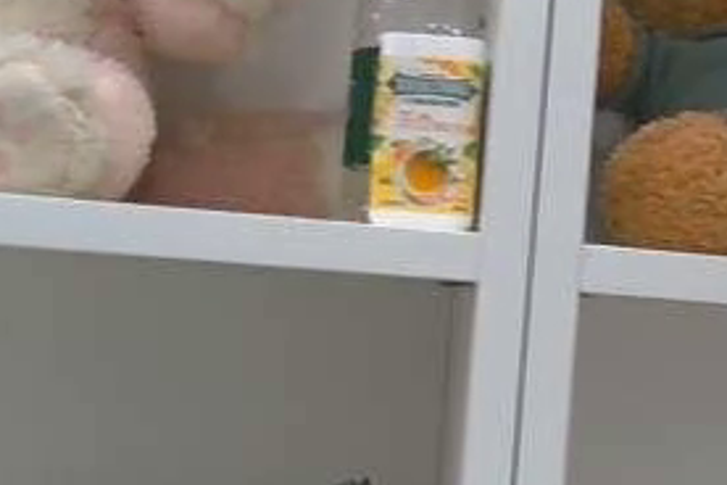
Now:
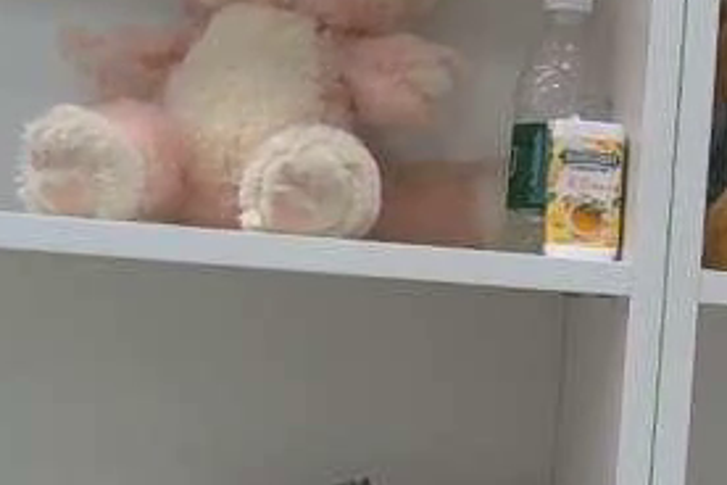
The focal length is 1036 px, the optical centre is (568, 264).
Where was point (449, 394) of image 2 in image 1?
[298, 412]
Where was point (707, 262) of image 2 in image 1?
[599, 234]
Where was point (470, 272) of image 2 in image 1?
[238, 246]
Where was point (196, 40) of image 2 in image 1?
out of view
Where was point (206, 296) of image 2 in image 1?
out of view
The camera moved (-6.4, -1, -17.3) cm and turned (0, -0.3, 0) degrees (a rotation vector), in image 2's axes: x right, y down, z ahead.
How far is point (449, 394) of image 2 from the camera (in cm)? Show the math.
Match in image 1: (298, 412)
Lens distortion: small
With the camera's turn undone = (298, 412) rotated by (0, 0.3, 0) degrees = (304, 412)
Parallax in x = 304 - 449 = -145 px
Pixels from centre = 304 - 568 = -264 px
Depth = (focal length × move right - pixels from centre × move ahead) / parallax = (1036 × (-6.4) - (-264) × (-17.3)) / (-145) = (-6630.4 - 4567.2) / (-145) = -11197.6 / (-145) = 77.2 cm
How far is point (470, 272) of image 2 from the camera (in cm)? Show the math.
Match in image 1: (238, 246)
Lens distortion: small
With the camera's turn undone = (238, 246) rotated by (0, 0.3, 0) degrees = (244, 246)
Parallax in x = 244 - 470 = -226 px
Pixels from centre = 244 - 568 = -324 px
Depth = (focal length × move right - pixels from centre × move ahead) / parallax = (1036 × (-6.4) - (-324) × (-17.3)) / (-226) = (-6630.4 - 5605.2) / (-226) = -12235.6 / (-226) = 54.1 cm
